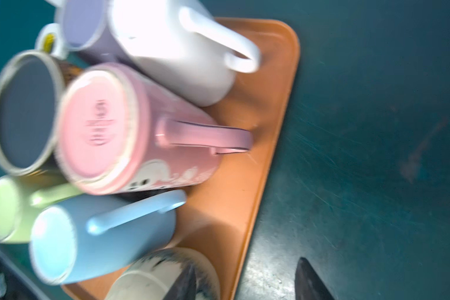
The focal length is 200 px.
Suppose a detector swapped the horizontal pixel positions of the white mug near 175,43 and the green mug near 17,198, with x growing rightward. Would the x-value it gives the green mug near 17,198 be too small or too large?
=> Too large.
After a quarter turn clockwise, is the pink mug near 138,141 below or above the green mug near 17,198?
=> Below.
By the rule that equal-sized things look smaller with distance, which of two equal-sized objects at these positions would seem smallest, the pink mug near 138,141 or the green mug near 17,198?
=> The green mug.
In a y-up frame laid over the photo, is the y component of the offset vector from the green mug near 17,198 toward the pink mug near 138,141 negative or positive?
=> Positive.
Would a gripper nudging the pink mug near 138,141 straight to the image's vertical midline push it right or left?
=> Right.
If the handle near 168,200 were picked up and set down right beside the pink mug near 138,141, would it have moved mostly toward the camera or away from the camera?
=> Toward the camera.
